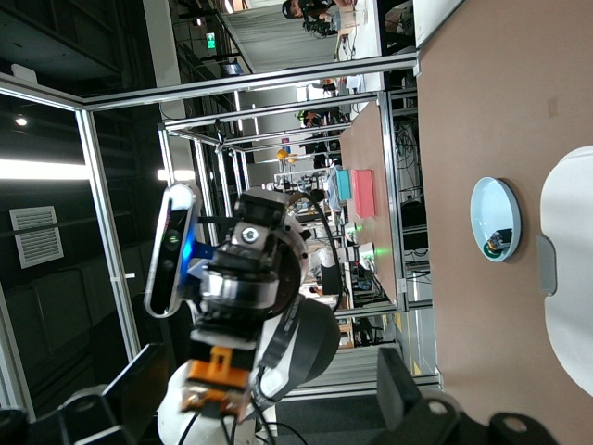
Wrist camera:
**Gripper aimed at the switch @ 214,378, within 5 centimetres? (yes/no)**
no

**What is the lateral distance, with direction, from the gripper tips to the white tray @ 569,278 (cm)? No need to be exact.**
I'd say 28 centimetres to the right.

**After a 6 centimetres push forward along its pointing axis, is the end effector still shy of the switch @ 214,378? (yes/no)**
yes

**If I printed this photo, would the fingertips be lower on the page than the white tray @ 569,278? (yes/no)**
Yes.

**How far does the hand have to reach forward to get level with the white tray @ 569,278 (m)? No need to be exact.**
The white tray @ 569,278 is 0.19 metres ahead.

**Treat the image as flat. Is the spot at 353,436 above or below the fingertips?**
In the image, the spot at 353,436 is below the fingertips.

